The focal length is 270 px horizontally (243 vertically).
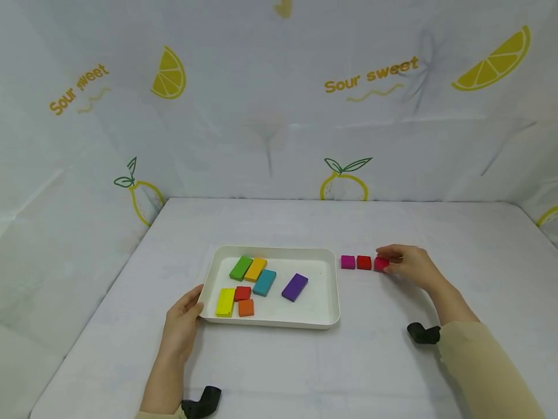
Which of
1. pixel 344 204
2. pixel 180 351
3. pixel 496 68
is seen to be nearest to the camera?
pixel 180 351

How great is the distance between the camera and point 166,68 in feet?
1.737

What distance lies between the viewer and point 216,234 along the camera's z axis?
706 mm

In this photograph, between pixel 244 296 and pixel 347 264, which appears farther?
pixel 347 264

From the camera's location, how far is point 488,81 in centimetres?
51.0

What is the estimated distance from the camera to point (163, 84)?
0.561 m

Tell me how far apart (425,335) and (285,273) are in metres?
0.281

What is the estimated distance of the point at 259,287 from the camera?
56.6 cm

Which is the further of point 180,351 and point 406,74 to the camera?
point 406,74

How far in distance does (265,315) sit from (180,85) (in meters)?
0.539

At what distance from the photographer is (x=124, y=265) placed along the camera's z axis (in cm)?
64.6

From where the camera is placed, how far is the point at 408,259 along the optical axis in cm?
51.6

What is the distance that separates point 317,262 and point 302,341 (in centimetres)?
19.0

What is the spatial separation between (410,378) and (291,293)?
24.6 cm

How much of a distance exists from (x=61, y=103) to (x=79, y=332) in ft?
1.584

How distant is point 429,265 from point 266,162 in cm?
43.9

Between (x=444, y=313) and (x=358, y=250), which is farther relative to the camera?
(x=358, y=250)

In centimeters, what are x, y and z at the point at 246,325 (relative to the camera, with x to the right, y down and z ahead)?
(-6.2, 24.2, 51.3)

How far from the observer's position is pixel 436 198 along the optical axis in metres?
0.740

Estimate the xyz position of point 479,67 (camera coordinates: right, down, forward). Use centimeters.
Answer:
(36.6, -28.7, 49.8)

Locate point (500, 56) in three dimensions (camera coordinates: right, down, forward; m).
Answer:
(0.391, -0.299, 0.480)

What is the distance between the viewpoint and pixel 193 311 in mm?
480

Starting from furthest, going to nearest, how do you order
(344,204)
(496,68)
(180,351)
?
(344,204), (496,68), (180,351)
